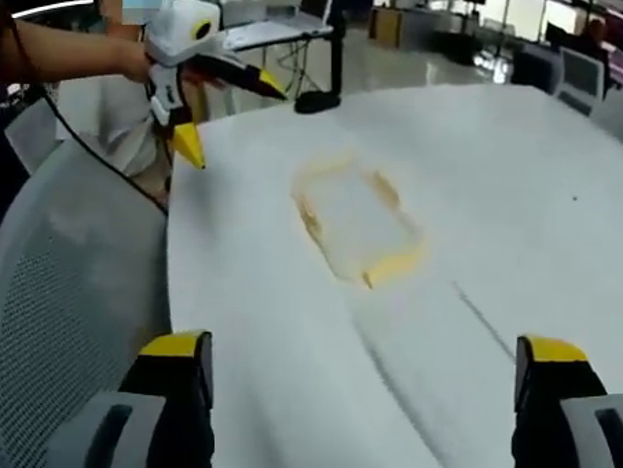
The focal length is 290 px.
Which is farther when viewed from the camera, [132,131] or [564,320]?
[132,131]

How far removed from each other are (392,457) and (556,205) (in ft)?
1.33

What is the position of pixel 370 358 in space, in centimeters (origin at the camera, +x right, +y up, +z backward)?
(4.6, -10.6, -22.7)

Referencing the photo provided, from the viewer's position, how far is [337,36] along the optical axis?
71.8 centimetres

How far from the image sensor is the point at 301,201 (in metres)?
0.37

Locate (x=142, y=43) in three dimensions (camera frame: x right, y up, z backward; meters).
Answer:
(-0.219, 0.220, -0.255)

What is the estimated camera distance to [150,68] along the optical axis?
0.25m

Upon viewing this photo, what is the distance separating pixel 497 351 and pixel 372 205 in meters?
0.22

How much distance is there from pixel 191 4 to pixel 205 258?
277mm

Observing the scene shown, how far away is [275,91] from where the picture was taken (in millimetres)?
329

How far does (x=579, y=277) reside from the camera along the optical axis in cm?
23.8

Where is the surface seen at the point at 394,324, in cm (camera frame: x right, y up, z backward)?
(7.1, -8.2, -24.6)

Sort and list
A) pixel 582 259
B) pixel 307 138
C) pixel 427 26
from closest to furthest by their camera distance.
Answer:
1. pixel 582 259
2. pixel 307 138
3. pixel 427 26

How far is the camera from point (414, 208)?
13.55 inches

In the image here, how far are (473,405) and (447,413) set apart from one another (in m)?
0.02

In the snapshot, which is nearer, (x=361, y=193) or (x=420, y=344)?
(x=420, y=344)

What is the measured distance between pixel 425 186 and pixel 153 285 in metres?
0.37

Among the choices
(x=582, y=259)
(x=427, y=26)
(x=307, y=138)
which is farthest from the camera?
(x=427, y=26)

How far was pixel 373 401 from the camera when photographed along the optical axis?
20.1cm

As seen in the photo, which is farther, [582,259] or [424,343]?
[582,259]

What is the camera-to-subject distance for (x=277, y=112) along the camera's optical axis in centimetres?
57.0

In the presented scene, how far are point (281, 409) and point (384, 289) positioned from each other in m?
0.15

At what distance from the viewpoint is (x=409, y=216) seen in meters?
0.33
